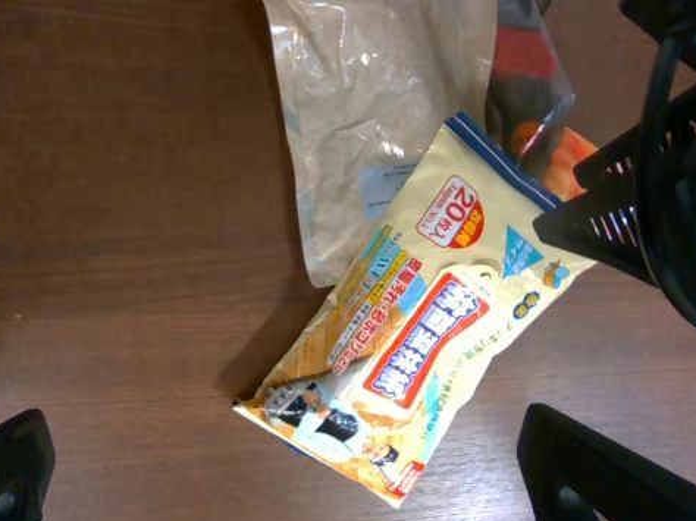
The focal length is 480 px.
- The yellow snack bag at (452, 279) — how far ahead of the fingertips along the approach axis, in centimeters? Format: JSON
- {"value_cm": 17.2}
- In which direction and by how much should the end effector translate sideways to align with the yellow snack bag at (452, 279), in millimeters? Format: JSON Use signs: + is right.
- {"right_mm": 94}
